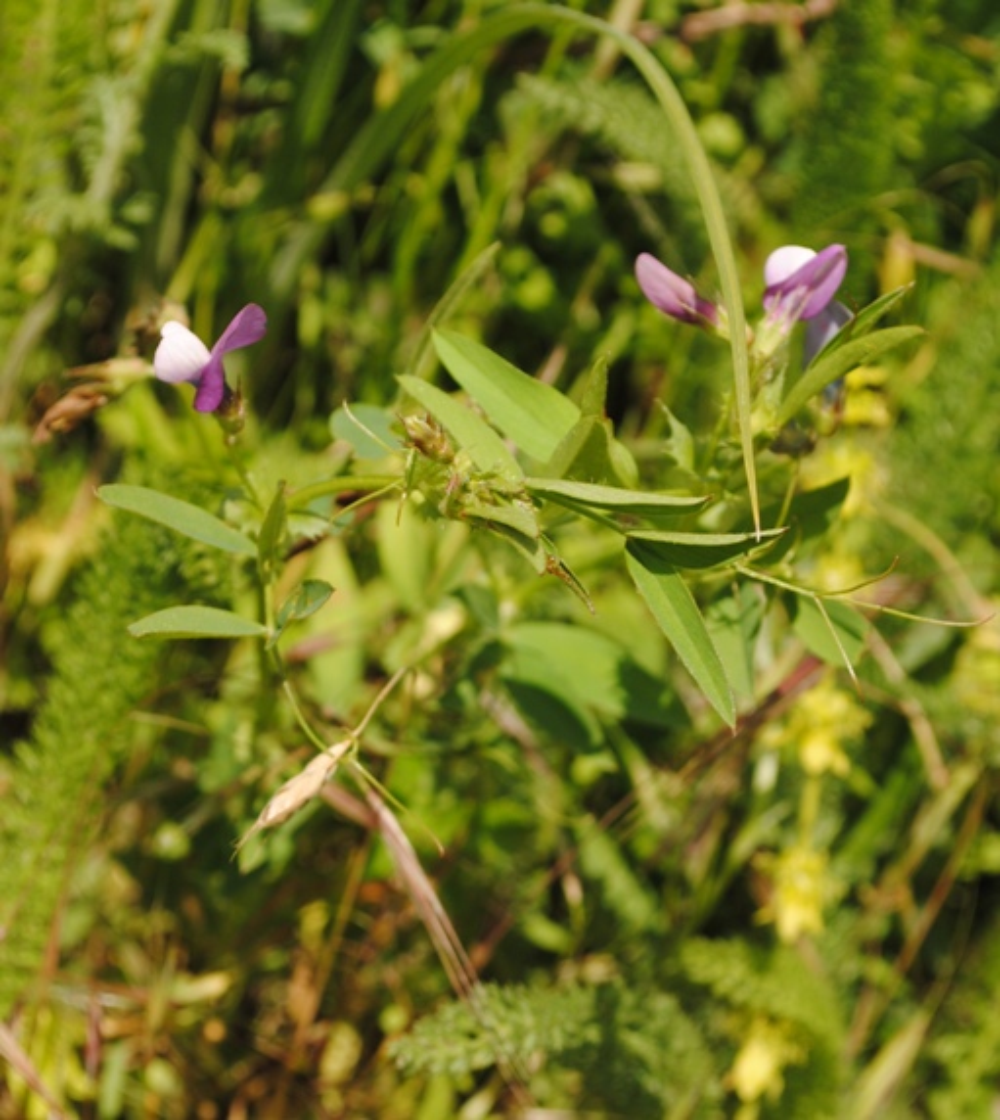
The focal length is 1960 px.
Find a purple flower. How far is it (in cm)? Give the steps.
Pixel: (807, 292)
Edge pixels: (799, 245), (811, 361)
Apparent size = sqrt((811 - 799)**2 + (361 - 245)**2) = 117 px
Actual size ~ 1.8 cm
Distance = focal length * actual size / apparent size = 1960 * 1.8 / 117 = 30.2 cm
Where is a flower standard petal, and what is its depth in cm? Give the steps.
Pixel: (226, 343)
Edge pixels: (198, 410), (257, 306)
Apparent size = sqrt((257 - 198)**2 + (410 - 306)**2) = 120 px
Actual size ~ 1.8 cm
Distance = focal length * actual size / apparent size = 1960 * 1.8 / 120 = 29.4 cm
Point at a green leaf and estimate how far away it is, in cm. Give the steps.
Pixel: (681, 625)
Edge pixels: (635, 541), (734, 723)
Apparent size = sqrt((734 - 635)**2 + (723 - 541)**2) = 207 px
Actual size ~ 3.1 cm
Distance = focal length * actual size / apparent size = 1960 * 3.1 / 207 = 29.4 cm
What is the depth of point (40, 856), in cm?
38.8
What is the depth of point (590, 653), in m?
0.374
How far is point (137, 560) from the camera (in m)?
0.369
